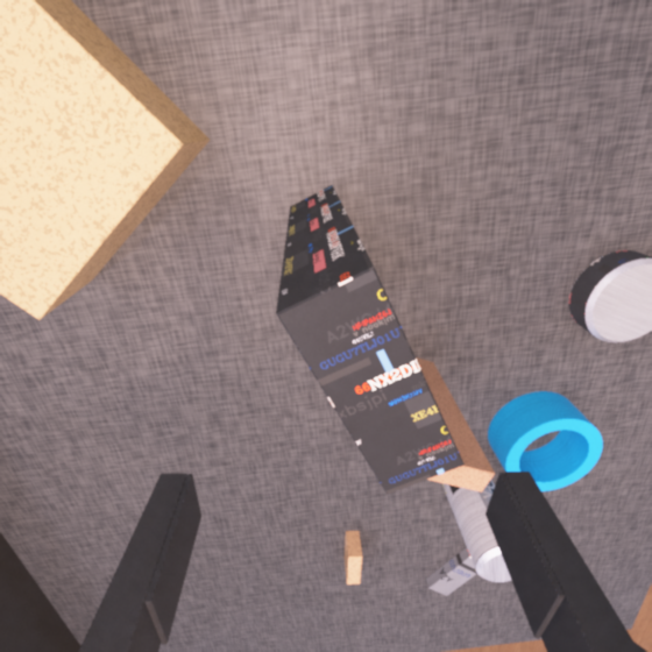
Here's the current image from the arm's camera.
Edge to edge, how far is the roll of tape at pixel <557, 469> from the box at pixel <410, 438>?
20.7 centimeters.

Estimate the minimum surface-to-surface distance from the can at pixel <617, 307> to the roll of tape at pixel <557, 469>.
8.3 centimeters.

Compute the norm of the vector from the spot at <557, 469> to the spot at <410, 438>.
37.8 centimeters.

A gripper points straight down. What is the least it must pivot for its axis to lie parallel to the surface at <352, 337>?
90 degrees.

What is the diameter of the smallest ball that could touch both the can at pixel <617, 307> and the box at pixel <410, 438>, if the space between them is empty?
18.6 centimeters.

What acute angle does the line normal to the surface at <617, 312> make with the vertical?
0 degrees.

